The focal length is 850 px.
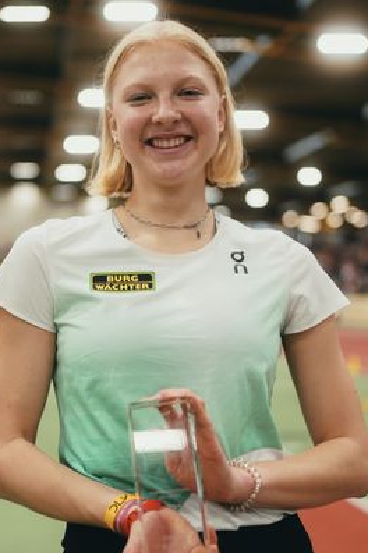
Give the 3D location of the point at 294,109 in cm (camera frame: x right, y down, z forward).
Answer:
(298, -449, 2309)

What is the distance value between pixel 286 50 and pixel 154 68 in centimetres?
1574

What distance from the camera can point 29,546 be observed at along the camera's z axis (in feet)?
17.1

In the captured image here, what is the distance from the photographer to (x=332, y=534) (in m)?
5.41

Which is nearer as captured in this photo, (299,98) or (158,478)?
(158,478)

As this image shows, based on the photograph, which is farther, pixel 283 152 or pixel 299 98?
pixel 283 152

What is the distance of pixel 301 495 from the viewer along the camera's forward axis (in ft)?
4.75

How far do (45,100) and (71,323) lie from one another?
843 inches

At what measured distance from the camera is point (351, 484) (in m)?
1.50

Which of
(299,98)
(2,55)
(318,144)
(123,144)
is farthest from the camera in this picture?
(318,144)

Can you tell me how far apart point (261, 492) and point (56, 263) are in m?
0.53

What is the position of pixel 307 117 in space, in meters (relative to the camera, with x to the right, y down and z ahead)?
(3.42, -4.40, 23.80)

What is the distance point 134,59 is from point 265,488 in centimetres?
79

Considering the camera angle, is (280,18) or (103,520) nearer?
(103,520)

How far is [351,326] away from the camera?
82.7 ft

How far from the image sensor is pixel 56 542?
5305 millimetres

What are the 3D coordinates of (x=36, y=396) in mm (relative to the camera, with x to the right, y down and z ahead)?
(-259, 211, 1489)

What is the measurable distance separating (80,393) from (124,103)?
21.1 inches

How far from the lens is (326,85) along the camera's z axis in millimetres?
20394

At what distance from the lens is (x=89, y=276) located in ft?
4.90

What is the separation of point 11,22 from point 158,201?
1429 cm

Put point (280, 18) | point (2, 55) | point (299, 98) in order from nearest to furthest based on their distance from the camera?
1. point (280, 18)
2. point (2, 55)
3. point (299, 98)

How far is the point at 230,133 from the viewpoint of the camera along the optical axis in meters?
1.77
